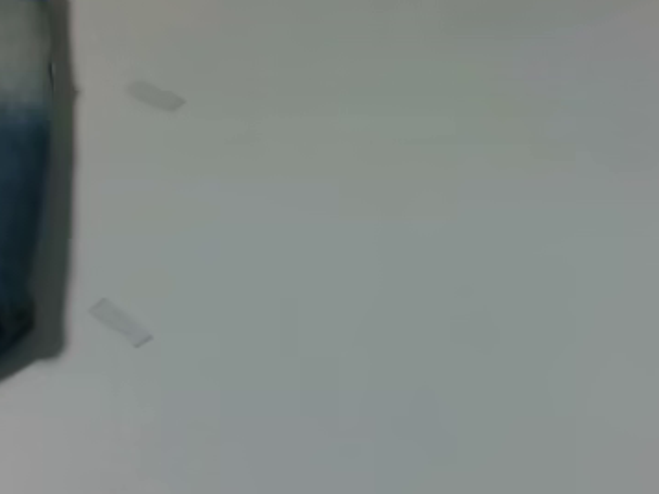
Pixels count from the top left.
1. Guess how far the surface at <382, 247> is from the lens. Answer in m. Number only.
0.499
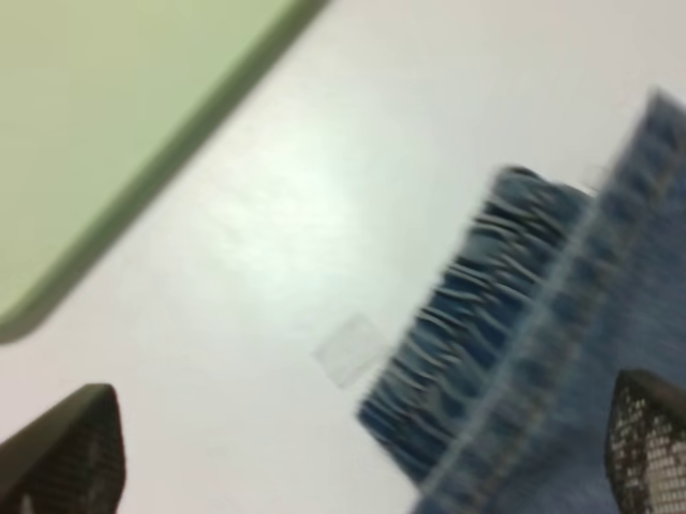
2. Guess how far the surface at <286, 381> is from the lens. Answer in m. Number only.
0.273
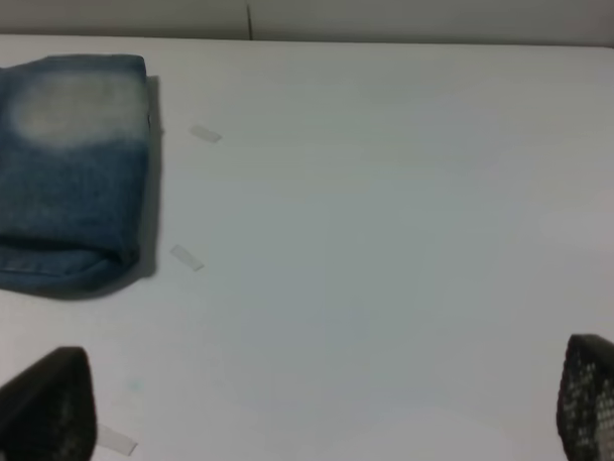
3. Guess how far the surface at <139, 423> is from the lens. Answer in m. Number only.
0.379
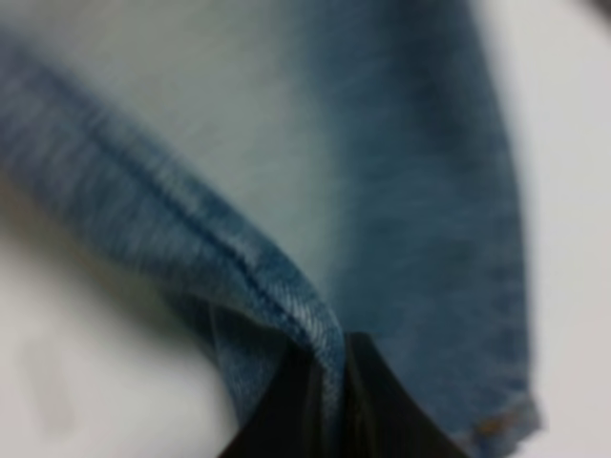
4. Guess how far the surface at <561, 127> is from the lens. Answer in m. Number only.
0.214
